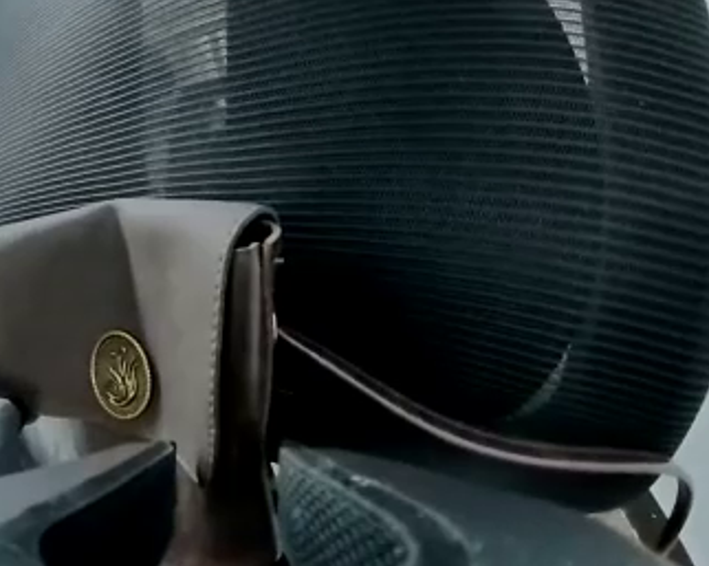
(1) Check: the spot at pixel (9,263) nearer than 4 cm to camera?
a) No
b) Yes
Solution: a
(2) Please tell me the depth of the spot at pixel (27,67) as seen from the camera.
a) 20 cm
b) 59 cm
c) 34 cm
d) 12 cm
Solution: d
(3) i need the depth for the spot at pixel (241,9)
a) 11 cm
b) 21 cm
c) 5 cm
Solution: a
